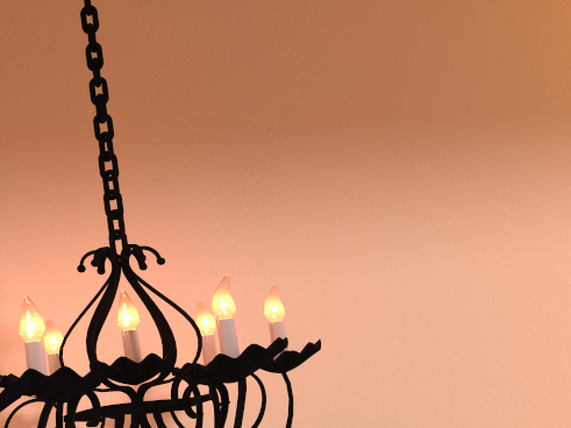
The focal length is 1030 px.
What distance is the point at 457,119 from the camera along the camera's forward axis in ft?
7.79

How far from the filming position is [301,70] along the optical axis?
2.31 metres

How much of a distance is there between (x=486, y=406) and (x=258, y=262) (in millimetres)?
592

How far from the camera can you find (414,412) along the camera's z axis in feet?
7.22

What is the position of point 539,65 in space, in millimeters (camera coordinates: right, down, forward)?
(605, -354, 2464)

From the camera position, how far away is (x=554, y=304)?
233 cm

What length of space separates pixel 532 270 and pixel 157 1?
1.03 metres

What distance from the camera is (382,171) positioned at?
2.30 m

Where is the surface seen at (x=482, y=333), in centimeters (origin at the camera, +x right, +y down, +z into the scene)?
(43, 26, 227)

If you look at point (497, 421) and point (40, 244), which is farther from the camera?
point (497, 421)

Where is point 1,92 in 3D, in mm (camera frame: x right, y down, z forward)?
(-584, -250, 2128)

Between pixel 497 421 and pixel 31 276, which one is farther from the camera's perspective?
pixel 497 421

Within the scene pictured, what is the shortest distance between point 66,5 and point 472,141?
954 mm

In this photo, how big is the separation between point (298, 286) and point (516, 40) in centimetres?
82

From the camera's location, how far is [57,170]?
2.12m

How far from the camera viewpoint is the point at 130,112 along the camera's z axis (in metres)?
2.19

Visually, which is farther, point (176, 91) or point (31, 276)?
point (176, 91)

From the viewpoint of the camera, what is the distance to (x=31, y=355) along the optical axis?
4.66 ft

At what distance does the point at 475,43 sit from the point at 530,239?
18.9 inches

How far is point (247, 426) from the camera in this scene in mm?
2106

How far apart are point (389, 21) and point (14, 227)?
38.2 inches
